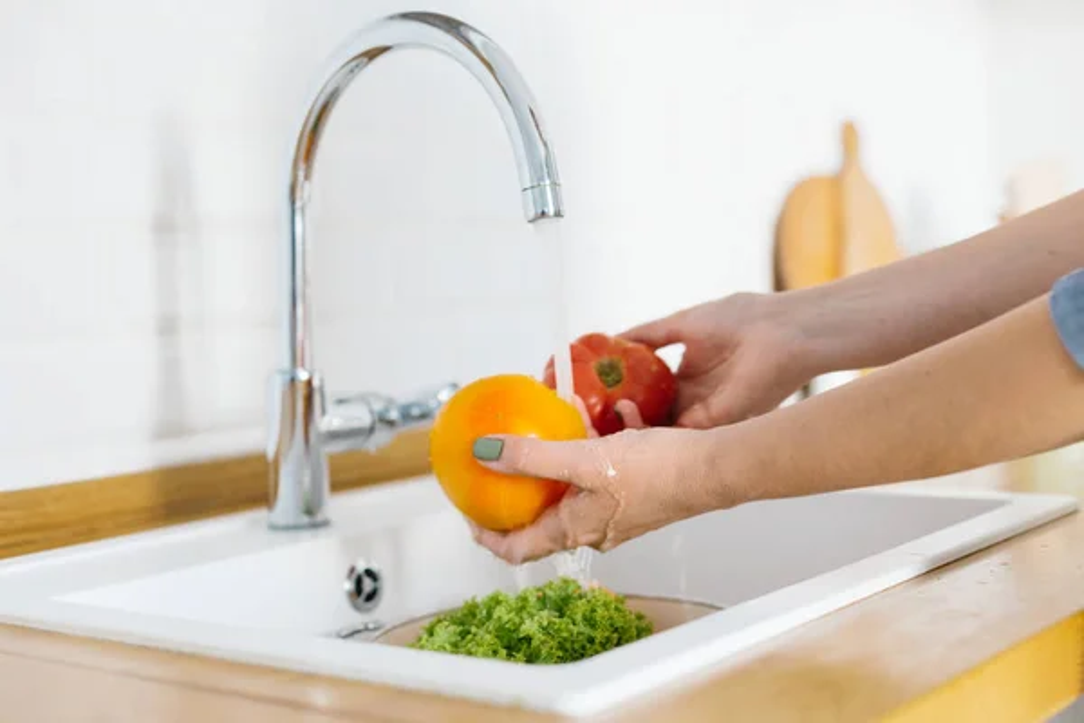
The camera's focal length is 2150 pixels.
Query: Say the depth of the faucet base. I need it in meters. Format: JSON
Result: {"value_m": 1.60}
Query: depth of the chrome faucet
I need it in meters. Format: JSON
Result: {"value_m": 1.59}
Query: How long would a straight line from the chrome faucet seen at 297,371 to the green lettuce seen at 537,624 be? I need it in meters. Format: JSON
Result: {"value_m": 0.32}
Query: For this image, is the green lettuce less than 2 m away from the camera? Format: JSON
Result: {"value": true}
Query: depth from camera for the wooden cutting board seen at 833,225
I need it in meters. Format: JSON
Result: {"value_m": 2.47}
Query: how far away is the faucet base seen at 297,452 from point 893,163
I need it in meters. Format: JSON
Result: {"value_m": 1.33}
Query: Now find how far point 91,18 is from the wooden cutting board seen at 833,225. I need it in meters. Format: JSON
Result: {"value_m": 1.13}
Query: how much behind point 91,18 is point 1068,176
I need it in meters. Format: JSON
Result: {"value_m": 1.41}
